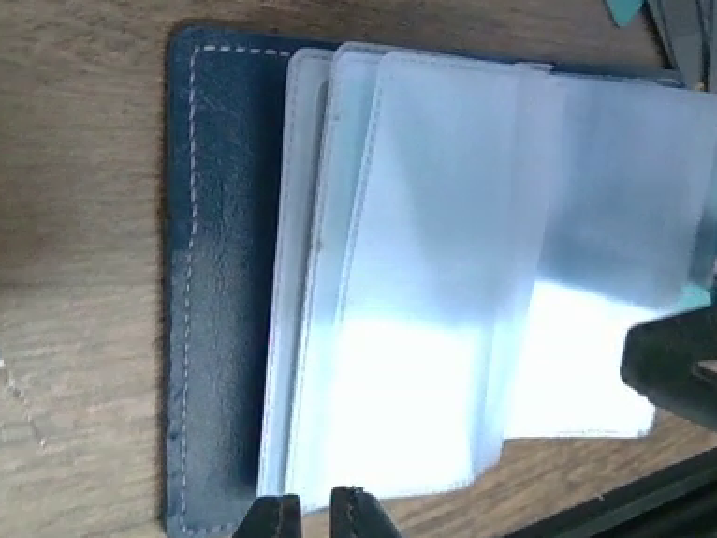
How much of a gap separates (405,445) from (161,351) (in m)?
0.059

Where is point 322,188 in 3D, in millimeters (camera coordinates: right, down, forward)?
(-7, -15, 133)

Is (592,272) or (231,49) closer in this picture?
(231,49)

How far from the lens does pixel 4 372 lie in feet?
0.407

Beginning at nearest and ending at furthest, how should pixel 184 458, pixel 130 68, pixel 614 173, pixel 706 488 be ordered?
pixel 130 68 → pixel 184 458 → pixel 614 173 → pixel 706 488

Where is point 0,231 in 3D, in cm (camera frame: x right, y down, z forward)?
(-5.9, -0.6, 11.8)

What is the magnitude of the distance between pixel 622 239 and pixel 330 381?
0.302 ft

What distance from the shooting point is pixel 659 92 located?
0.187 meters

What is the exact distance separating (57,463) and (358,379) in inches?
2.40

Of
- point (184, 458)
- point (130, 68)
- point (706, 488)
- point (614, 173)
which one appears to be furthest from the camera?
point (706, 488)

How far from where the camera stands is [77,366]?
0.132m

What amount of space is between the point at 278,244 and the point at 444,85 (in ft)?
0.143

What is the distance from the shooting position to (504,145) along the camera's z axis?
155mm

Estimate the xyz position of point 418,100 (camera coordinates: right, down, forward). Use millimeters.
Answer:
(11, -31, 137)

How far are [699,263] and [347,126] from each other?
0.386ft

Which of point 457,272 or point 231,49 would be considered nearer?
point 231,49

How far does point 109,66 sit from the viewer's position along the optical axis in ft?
0.398

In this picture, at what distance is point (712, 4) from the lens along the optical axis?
216mm

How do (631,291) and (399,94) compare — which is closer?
(399,94)

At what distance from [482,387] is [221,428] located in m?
0.063

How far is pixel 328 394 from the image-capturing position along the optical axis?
5.85 inches

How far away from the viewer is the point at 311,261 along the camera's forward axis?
137 mm

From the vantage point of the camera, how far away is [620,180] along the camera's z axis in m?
0.189
